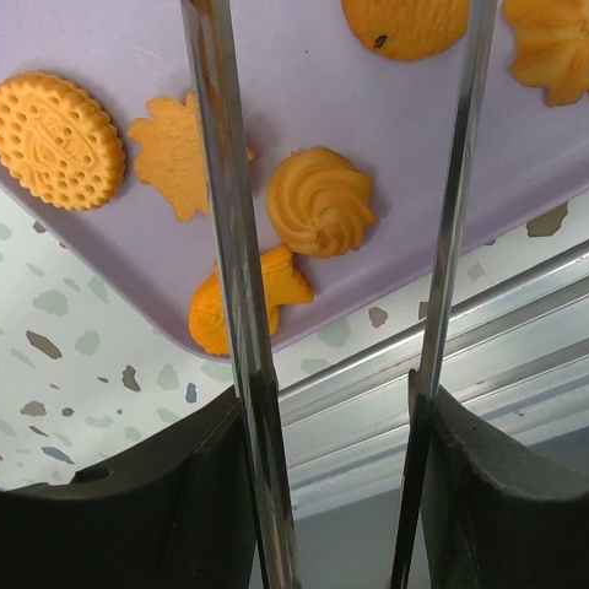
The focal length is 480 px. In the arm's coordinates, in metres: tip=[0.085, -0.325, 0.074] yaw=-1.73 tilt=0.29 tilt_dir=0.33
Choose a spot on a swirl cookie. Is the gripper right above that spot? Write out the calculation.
Swirl cookie: at (319, 214)
Where the gripper would land: (364, 282)
Gap right in the image ~ -0.016 m
Gap up in the image ~ 0.034 m
Image right, in the arm's axes = (cos(yaw), sin(yaw)) = (cos(-1.73), sin(-1.73)) = (-0.159, -0.987)
Image up, in the arm's axes = (-sin(yaw), cos(yaw)) = (0.987, -0.159)
Move = gap right * image right + gap up * image up = -0.016 * (-0.159, -0.987) + 0.034 * (0.987, -0.159) = (0.036, 0.010) m
New position = tip + move = (0.085, -0.325) + (0.036, 0.010) = (0.121, -0.315) m
Distance to move = sqrt(0.036**2 + 0.010**2) = 0.037 m
Lined up (within 0.02 m)? 0.037 >= 0.02, so no
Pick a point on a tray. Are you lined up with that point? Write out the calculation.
Tray: at (314, 88)
Where the gripper would land: (364, 282)
Gap right in the image ~ -0.018 m
Gap up in the image ~ 0.073 m
Image right, in the arm's axes = (cos(yaw), sin(yaw)) = (cos(-1.73), sin(-1.73)) = (-0.159, -0.987)
Image up, in the arm's axes = (-sin(yaw), cos(yaw)) = (0.987, -0.159)
Move = gap right * image right + gap up * image up = -0.018 * (-0.159, -0.987) + 0.073 * (0.987, -0.159) = (0.075, 0.006) m
New position = tip + move = (0.085, -0.325) + (0.075, 0.006) = (0.160, -0.319) m
Distance to move = sqrt(0.075**2 + 0.006**2) = 0.075 m
Lined up (within 0.02 m)? 0.075 >= 0.02, so no
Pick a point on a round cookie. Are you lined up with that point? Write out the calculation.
Round cookie: at (55, 140)
Where the gripper would land: (364, 282)
Gap right in the image ~ -0.109 m
Gap up in the image ~ 0.055 m
Image right, in the arm's axes = (cos(yaw), sin(yaw)) = (cos(-1.73), sin(-1.73)) = (-0.159, -0.987)
Image up, in the arm's axes = (-sin(yaw), cos(yaw)) = (0.987, -0.159)
Move = gap right * image right + gap up * image up = -0.109 * (-0.159, -0.987) + 0.055 * (0.987, -0.159) = (0.072, 0.099) m
New position = tip + move = (0.085, -0.325) + (0.072, 0.099) = (0.157, -0.226) m
Distance to move = sqrt(0.072**2 + 0.099**2) = 0.122 m
Lined up (within 0.02 m)? 0.122 >= 0.02, so no
